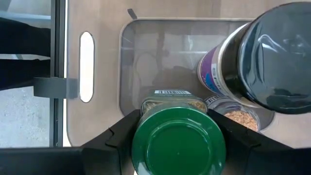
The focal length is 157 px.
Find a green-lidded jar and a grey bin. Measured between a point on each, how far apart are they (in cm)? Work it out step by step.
Green-lidded jar: at (177, 138), depth ≈ 6.7 cm
Grey bin: at (145, 58), depth ≈ 18.2 cm
Offset across the image ≈ 6.1 cm
Depth offset = 18.2 - 6.7 = 11.5 cm
Straight-line distance = sqrt(offset across the image^2 + depth offset^2) = sqrt(6.1^2 + 11.5^2) = 13.0 cm
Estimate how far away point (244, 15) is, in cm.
16.3
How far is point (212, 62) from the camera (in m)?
0.103
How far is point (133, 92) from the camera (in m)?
0.188
